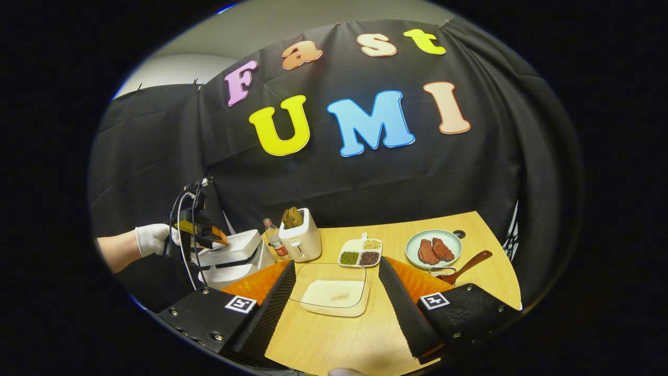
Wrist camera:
camera range to point (x=420, y=82) - 0.527 m
closer to camera (the wooden spoon seen at (x=467, y=266) vs point (x=332, y=309)) - the wooden spoon seen at (x=467, y=266)
depth at point (x=381, y=173) - 0.732 m
point (x=390, y=130) observed depth - 0.655 m
